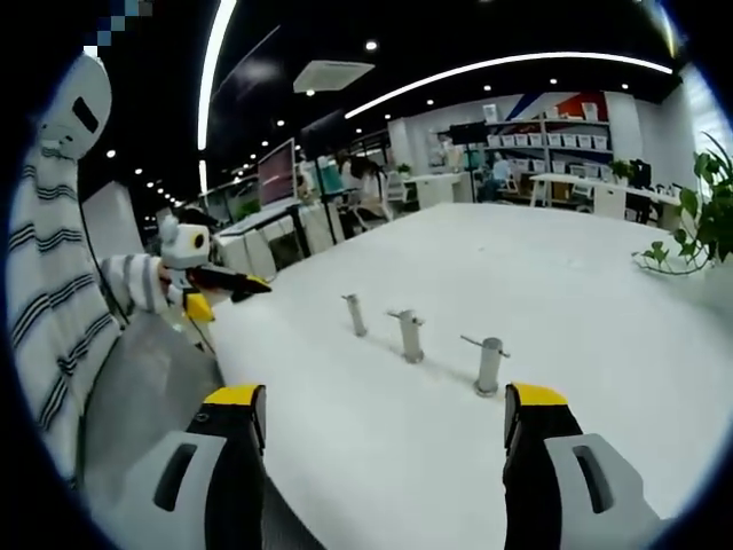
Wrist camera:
* **the spot at pixel (529, 193) vs the spot at pixel (521, 371) nearer camera:** the spot at pixel (521, 371)
* **the spot at pixel (521, 371) to the spot at pixel (356, 173) dist:** 2.47 meters
* **sensor-to-spot at pixel (356, 173) distance:** 2.35 meters
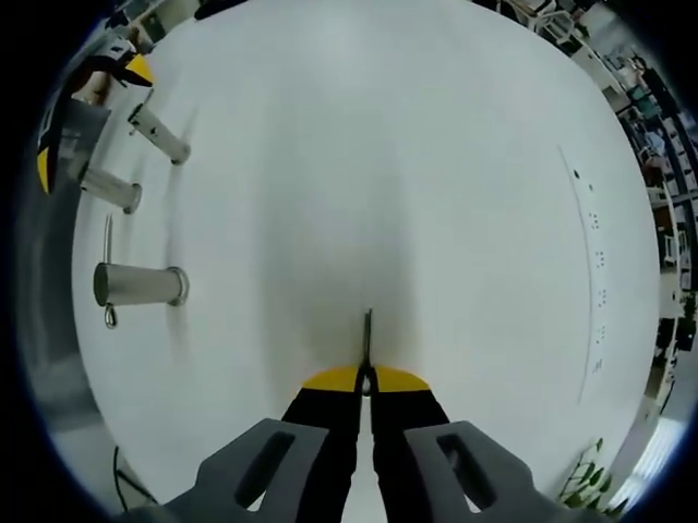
* **the spot at pixel (524, 117) vs the spot at pixel (484, 374) nearer camera:** the spot at pixel (484, 374)
* **the spot at pixel (484, 374) to the spot at pixel (269, 335) dist:** 0.14 meters
* **sensor-to-spot at pixel (269, 335) distance:** 0.12 meters
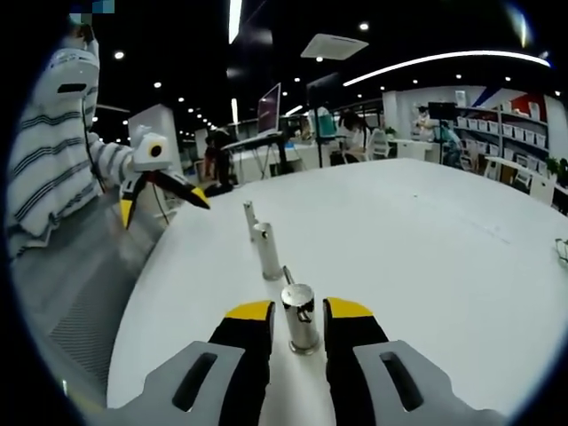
* **the spot at pixel (309, 293) vs the spot at pixel (187, 166) nearer camera:** the spot at pixel (309, 293)
* **the spot at pixel (173, 116) to the spot at pixel (296, 340) dist:** 5.54 meters
* **sensor-to-spot at pixel (173, 116) distance:** 3.73 meters
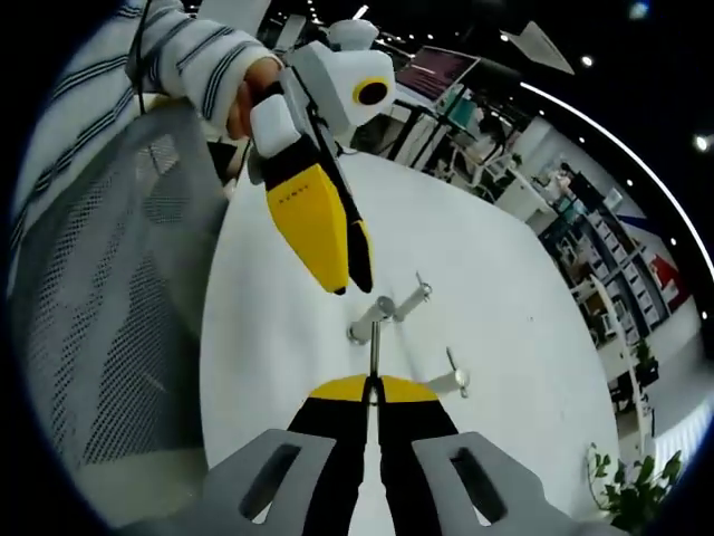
* **the spot at pixel (551, 160) vs the spot at pixel (304, 187) nearer camera:** the spot at pixel (304, 187)
* **the spot at pixel (562, 230) to the spot at pixel (418, 106) dist:** 3.94 meters
* **sensor-to-spot at pixel (562, 230) distance:** 2.94 meters
